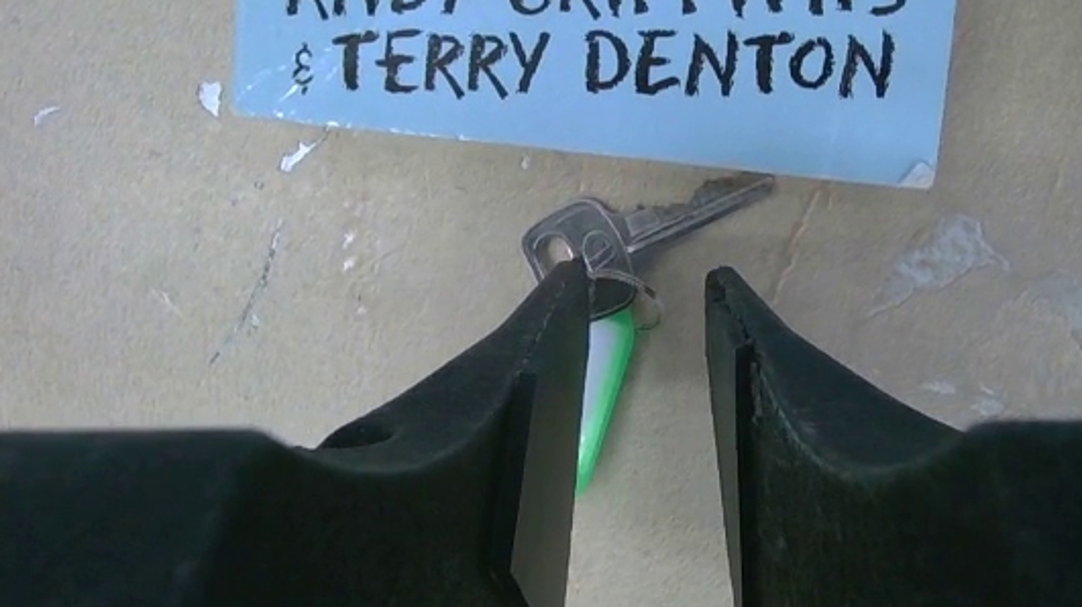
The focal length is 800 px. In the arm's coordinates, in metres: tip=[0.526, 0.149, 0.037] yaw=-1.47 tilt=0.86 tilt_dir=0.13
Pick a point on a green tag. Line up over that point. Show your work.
Green tag: at (604, 392)
Where the gripper would land: (638, 273)
Gap right in the image: about -0.008 m
Gap up in the image: about -0.025 m
Image right, in the arm's axes = (cos(yaw), sin(yaw)) = (cos(-1.47), sin(-1.47)) = (0.101, -0.995)
Image up, in the arm's axes = (-sin(yaw), cos(yaw)) = (0.995, 0.101)
Move = gap right * image right + gap up * image up = -0.008 * (0.101, -0.995) + (-0.025) * (0.995, 0.101) = (-0.026, 0.005) m
Goal = tip + move = (0.526, 0.149) + (-0.026, 0.005) = (0.500, 0.154) m
Distance to move = sqrt((-0.026)^2 + 0.005^2) = 0.026 m
Lined up before moving (within 0.02 m)? 0.026 >= 0.02, so no
